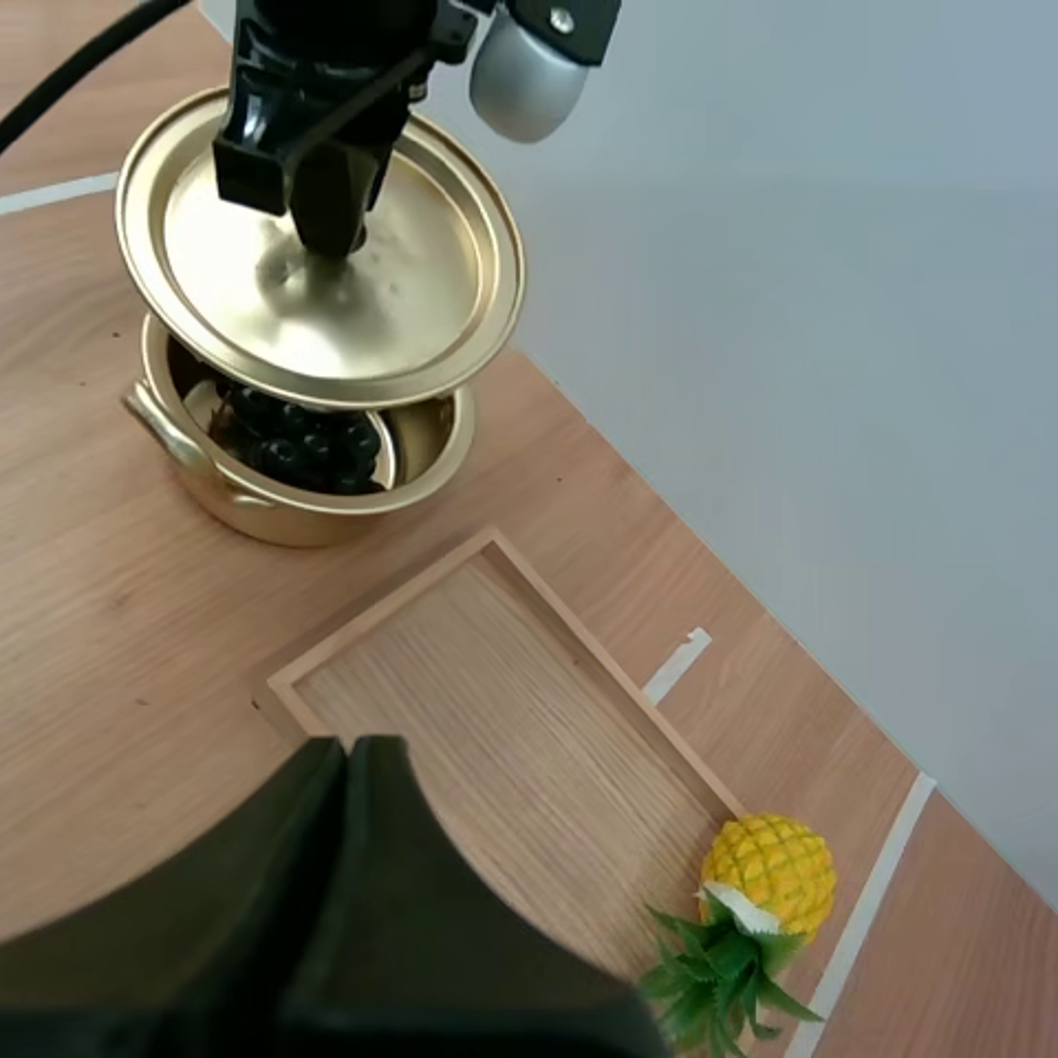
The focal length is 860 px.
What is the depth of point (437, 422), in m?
0.457
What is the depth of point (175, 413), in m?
0.354
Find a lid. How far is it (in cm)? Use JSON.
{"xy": [402, 283], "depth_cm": 37.2}
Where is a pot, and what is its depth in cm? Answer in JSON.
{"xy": [256, 499], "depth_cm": 37.8}
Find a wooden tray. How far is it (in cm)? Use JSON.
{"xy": [490, 728], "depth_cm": 42.2}
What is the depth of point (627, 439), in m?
0.570
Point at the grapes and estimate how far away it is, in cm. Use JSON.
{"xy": [303, 444], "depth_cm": 41.0}
